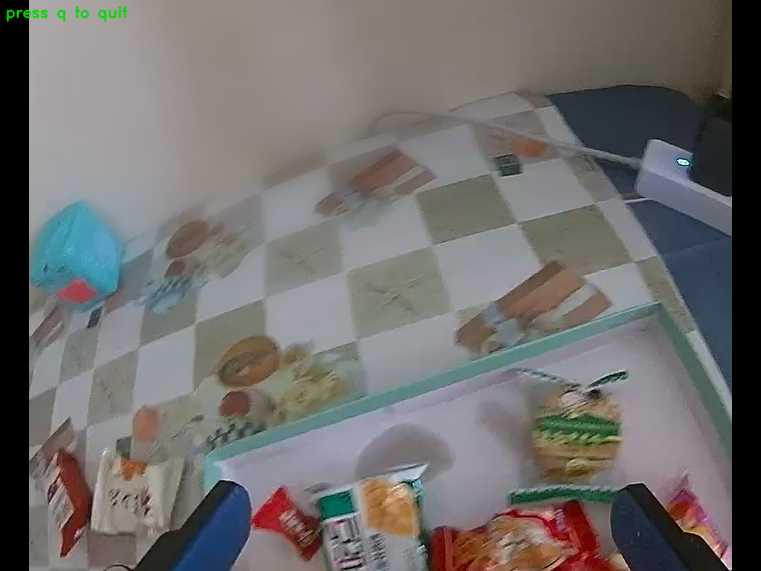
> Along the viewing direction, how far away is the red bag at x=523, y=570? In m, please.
0.149
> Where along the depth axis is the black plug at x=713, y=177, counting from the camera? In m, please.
0.248
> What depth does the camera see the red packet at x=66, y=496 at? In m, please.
0.250
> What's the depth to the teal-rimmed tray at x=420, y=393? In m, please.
0.236
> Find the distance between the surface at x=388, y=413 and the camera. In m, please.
0.243
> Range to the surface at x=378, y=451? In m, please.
0.238
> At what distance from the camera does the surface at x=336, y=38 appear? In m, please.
0.337
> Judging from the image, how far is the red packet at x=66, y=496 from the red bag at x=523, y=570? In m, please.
0.334
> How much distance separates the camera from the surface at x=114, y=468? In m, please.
0.259
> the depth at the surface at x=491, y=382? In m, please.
0.241
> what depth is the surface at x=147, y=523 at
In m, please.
0.229
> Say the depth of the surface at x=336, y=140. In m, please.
0.416
